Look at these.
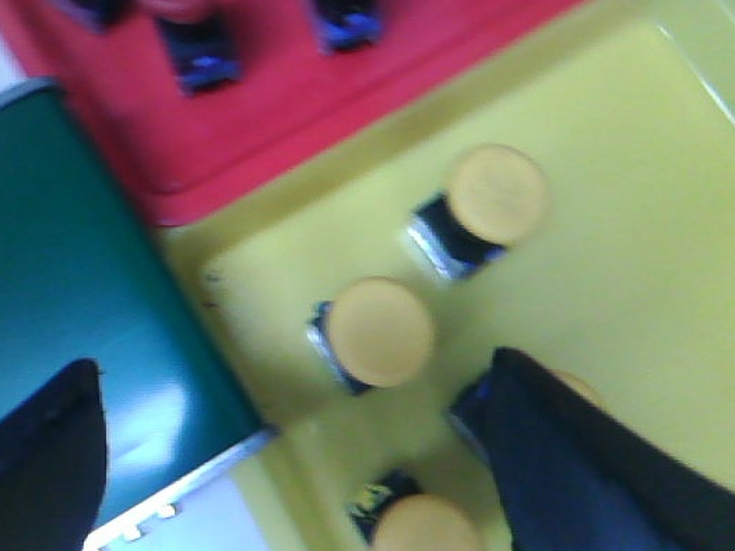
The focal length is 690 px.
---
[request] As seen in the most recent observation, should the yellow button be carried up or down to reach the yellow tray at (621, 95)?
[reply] up
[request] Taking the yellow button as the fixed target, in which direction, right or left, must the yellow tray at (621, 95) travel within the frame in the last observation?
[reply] left
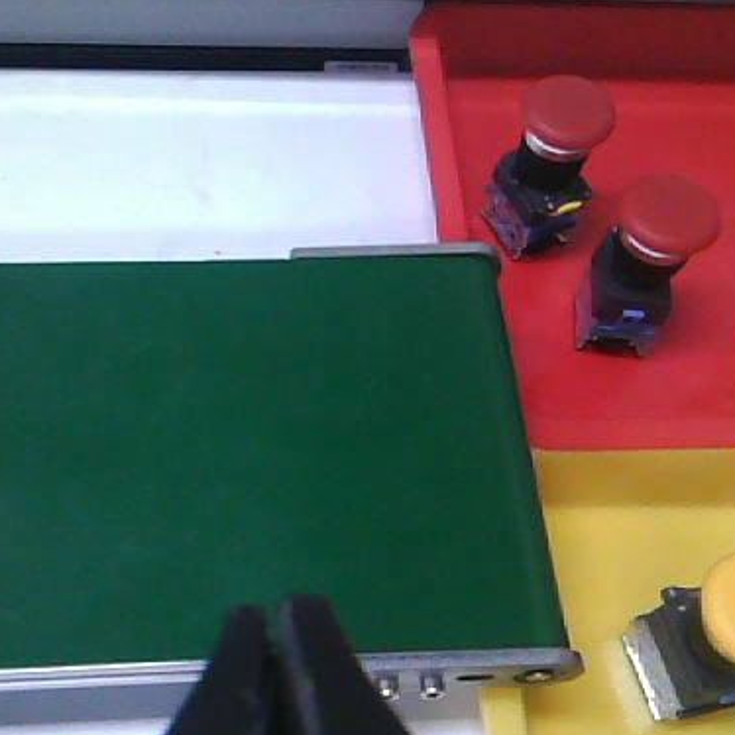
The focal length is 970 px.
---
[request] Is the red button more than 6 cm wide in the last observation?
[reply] no
